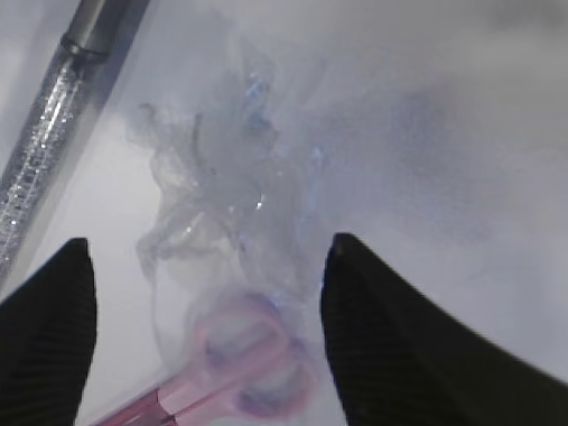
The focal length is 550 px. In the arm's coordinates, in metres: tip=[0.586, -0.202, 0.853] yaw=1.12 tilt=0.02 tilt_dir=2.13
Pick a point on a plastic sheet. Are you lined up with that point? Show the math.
Plastic sheet: at (226, 178)
Where the gripper would land: (201, 141)
Gap right in the image ≈ 0.008 m
Gap up in the image ≈ -0.013 m
Image right, in the arm's axes = (cos(yaw), sin(yaw)) = (cos(1.12), sin(1.12)) = (0.436, 0.900)
Image up, in the arm's axes = (-sin(yaw), cos(yaw)) = (-0.900, 0.436)
Move = gap right · image right + gap up · image up = 0.008 · (0.436, 0.900) + (-0.013) · (-0.900, 0.436) = (0.015, 0.002) m
New position = tip + move = (0.586, -0.202) + (0.015, 0.002) = (0.601, -0.200) m
Length of the move = √(0.015² + 0.002²) = 0.015 m
Lined up (within 0.02 m)? 0.015 < 0.02, so yes
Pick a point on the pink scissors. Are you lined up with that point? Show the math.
Pink scissors: at (242, 376)
Where the gripper would land: (201, 141)
Gap right in the image ≈ 0.015 m
Gap up in the image ≈ -0.087 m
Image right, in the arm's axes = (cos(yaw), sin(yaw)) = (cos(1.12), sin(1.12)) = (0.436, 0.900)
Image up, in the arm's axes = (-sin(yaw), cos(yaw)) = (-0.900, 0.436)
Move = gap right · image right + gap up · image up = 0.015 · (0.436, 0.900) + (-0.087) · (-0.900, 0.436) = (0.085, -0.024) m
New position = tip + move = (0.586, -0.202) + (0.085, -0.024) = (0.671, -0.226) m
Length of the move = √(0.085² + (-0.024)²) = 0.088 m
Lined up (within 0.02 m)? 0.088 ≥ 0.02, so no
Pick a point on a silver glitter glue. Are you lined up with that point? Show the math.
Silver glitter glue: at (47, 139)
Where the gripper would land: (201, 141)
Gap right in the image ≈ -0.046 m
Gap up in the image ≈ 0.006 m
Image right, in the arm's axes = (cos(yaw), sin(yaw)) = (cos(1.12), sin(1.12)) = (0.436, 0.900)
Image up, in the arm's axes = (-sin(yaw), cos(yaw)) = (-0.900, 0.436)
Move = gap right · image right + gap up · image up = -0.046 · (0.436, 0.900) + 0.006 · (-0.900, 0.436) = (-0.025, -0.039) m
New position = tip + move = (0.586, -0.202) + (-0.025, -0.039) = (0.561, -0.241) m
Length of the move = √((-0.025)² + (-0.039)²) = 0.046 m
Lined up (within 0.02 m)? 0.046 ≥ 0.02, so no
